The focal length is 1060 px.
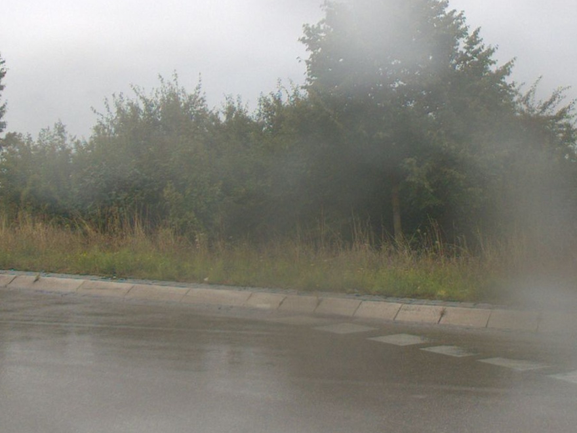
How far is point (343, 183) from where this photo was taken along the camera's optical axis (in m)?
19.9

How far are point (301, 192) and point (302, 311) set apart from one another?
8856mm

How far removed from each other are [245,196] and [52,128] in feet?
18.6

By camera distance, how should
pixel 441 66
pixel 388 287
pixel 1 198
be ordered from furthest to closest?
1. pixel 1 198
2. pixel 441 66
3. pixel 388 287

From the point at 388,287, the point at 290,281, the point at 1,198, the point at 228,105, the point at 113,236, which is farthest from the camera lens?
the point at 228,105

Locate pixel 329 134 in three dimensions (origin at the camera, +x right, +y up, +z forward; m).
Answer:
(0.72, 1.37, 18.62)

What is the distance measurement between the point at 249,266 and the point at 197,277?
792 millimetres

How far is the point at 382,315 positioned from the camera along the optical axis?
37.2 ft

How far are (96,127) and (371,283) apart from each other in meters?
12.4

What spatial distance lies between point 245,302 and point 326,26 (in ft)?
23.0

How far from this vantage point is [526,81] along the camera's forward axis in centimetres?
2272

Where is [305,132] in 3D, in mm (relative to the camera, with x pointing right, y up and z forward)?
(298, 1380, 18264)

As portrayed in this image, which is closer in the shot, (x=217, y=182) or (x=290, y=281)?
(x=290, y=281)

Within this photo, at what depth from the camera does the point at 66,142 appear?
24063mm

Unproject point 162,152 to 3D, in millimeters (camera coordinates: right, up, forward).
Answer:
(-2495, 1212, 20948)

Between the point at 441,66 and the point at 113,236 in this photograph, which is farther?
the point at 113,236

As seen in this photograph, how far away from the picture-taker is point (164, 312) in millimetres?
14529

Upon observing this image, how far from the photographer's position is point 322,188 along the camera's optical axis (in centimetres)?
2044

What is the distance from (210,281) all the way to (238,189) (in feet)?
23.9

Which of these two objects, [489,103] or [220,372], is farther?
[489,103]

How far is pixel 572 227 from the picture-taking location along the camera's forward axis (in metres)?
21.3

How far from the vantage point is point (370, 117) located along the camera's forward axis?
19591 millimetres

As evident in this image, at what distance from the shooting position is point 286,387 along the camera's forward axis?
7.64 meters
